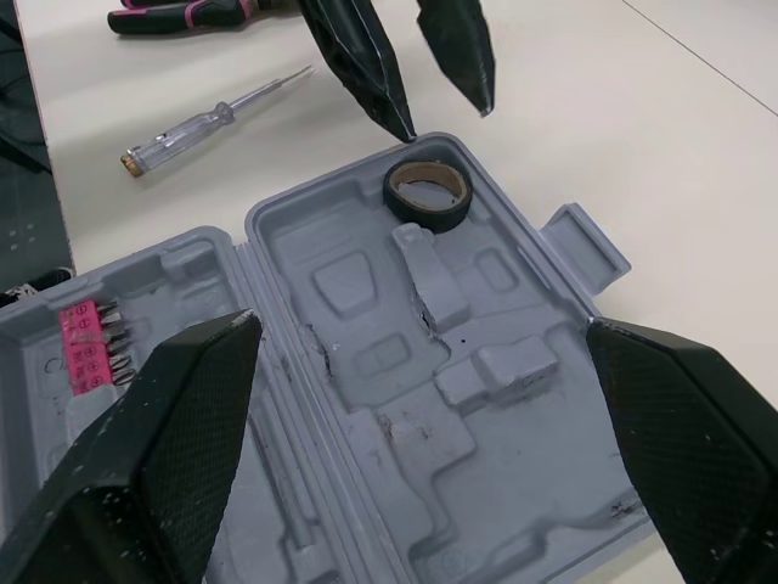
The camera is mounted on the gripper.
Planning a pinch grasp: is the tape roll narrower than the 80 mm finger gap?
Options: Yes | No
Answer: Yes
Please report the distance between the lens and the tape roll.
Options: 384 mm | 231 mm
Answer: 231 mm
